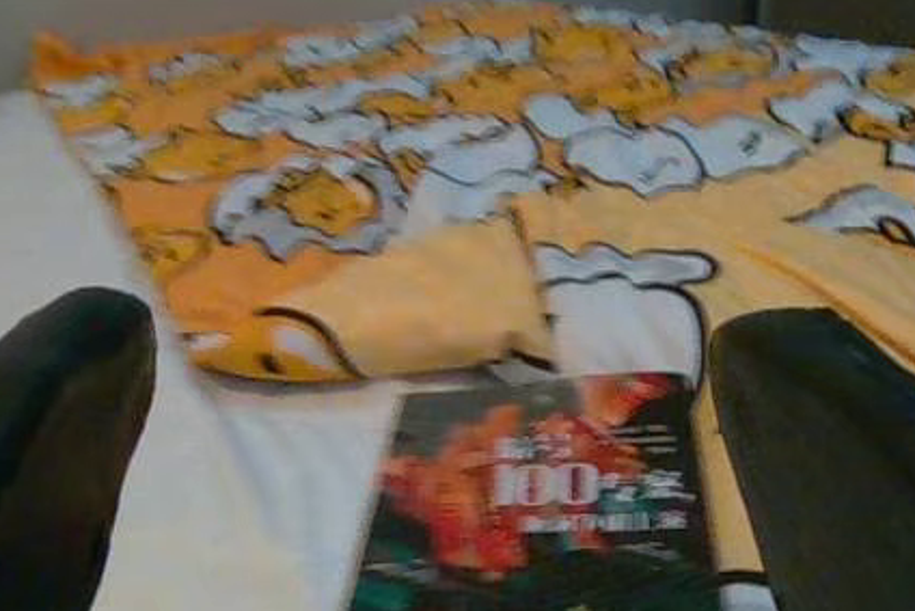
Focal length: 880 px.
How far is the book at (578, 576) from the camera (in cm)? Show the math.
Physical span ≈ 14.1 cm
Edges: (357, 576), (713, 576)
Span in the image = 713 − 357 = 356 px
Depth = focal length × physical span / span in the image = 880 × 14.1 / 356 = 34.9 cm
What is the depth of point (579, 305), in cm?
47.3
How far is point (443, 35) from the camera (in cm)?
123.2
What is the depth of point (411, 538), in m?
0.38
